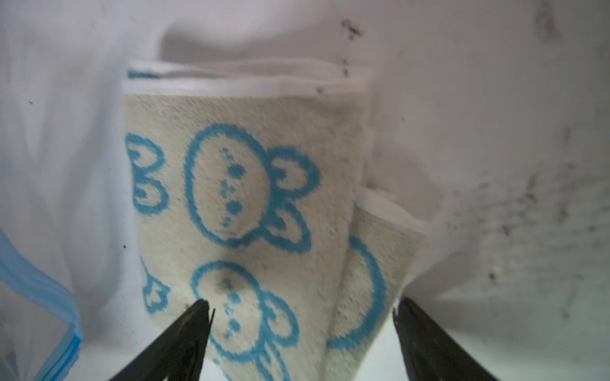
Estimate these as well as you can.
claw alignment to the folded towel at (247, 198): left 0.025 m, up 0.042 m
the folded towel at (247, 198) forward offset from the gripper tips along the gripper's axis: 0.020 m
